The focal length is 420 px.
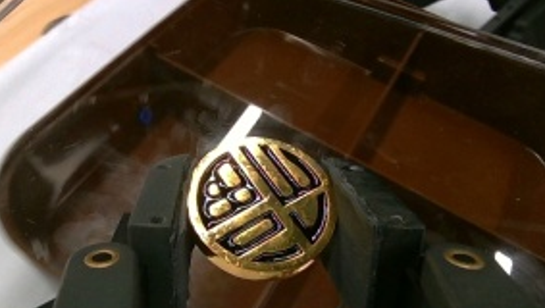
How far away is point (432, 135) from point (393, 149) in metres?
0.032

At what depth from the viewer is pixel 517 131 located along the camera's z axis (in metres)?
0.300

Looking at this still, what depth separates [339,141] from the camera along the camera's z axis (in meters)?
0.282

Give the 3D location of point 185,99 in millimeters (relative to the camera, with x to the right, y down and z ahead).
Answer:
(-56, -35, 263)

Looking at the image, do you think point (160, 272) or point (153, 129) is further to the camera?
point (153, 129)

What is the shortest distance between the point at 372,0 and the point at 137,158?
18.6 centimetres

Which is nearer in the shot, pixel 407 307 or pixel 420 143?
pixel 407 307

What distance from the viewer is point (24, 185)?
18.4cm

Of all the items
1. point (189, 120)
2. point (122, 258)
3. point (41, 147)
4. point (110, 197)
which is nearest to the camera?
point (122, 258)

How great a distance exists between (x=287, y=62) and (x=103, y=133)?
14.8 cm

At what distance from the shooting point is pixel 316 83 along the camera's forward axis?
0.309 metres

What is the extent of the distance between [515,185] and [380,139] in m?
0.087

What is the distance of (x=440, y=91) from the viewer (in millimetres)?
308

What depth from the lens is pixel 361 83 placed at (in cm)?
31.5

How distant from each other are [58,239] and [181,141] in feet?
0.304

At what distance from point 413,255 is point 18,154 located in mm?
170

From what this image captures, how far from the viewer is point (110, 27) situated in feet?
1.038

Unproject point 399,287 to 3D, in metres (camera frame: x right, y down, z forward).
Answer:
(0.023, 0.024, 0.078)

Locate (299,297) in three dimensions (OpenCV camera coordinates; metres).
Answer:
(0.013, 0.074, 0.216)

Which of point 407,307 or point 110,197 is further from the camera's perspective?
point 110,197

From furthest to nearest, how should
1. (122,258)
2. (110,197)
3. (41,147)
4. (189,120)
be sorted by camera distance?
(189,120)
(110,197)
(41,147)
(122,258)

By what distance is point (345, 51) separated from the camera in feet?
1.049

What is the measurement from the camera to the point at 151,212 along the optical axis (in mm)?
75
